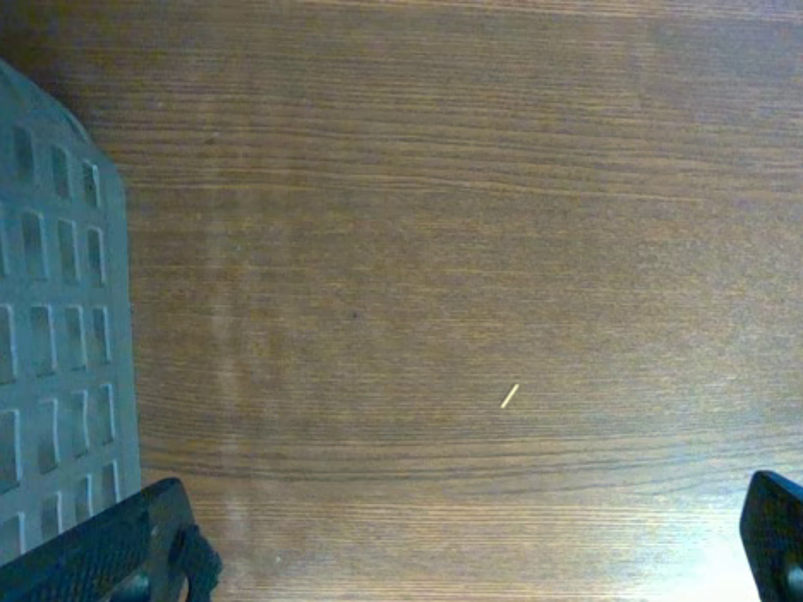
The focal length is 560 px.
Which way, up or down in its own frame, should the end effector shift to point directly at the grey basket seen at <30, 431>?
down
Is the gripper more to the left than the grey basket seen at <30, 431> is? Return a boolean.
false
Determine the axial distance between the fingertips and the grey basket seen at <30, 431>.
10.2 centimeters
